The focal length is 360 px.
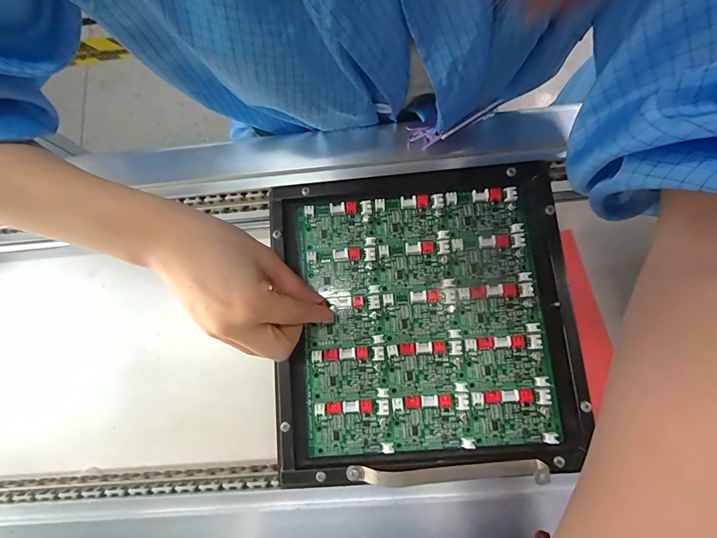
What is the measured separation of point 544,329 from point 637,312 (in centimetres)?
11.5

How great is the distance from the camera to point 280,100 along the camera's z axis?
0.736ft

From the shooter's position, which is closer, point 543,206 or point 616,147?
point 616,147

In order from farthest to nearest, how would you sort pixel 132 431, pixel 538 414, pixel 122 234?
1. pixel 132 431
2. pixel 538 414
3. pixel 122 234

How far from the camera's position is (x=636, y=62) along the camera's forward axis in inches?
5.17

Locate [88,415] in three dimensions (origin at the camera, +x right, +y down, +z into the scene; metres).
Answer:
(-0.278, 0.150, 0.365)

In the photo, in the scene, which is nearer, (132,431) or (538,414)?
(538,414)

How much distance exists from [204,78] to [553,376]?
32.4 cm

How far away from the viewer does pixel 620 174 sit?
0.133 m

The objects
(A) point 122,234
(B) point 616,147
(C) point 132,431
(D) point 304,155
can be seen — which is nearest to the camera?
(B) point 616,147

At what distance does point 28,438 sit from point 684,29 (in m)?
0.565

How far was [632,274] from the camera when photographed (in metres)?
0.349

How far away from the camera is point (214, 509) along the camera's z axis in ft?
0.848

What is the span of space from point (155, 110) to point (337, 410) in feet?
3.548

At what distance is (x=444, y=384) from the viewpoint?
0.877ft

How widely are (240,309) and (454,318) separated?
0.160 meters

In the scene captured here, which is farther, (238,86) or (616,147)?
(238,86)

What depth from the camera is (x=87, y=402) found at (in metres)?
0.368

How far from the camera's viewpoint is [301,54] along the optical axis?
202 millimetres

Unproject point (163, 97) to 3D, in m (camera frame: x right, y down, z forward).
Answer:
(-0.556, -0.488, 1.012)

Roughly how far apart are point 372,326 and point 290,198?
0.126m

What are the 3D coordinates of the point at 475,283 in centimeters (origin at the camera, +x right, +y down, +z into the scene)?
(9.2, 1.1, 28.0)

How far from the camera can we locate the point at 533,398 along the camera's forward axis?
258mm
